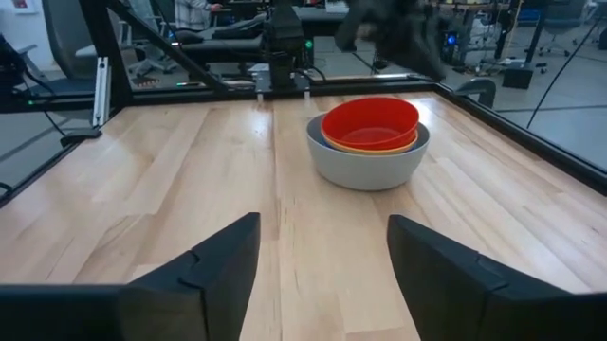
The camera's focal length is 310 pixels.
the grey bowl seen at (365, 166) distance along gripper axis (cm) = 24.2
the red bowl seen at (369, 120) sideways correction (cm) = 8.7 right
the grey bowl seen at (365, 166) left/right of gripper = right
axial distance tip to the red bowl seen at (369, 120) (cm) = 34.5
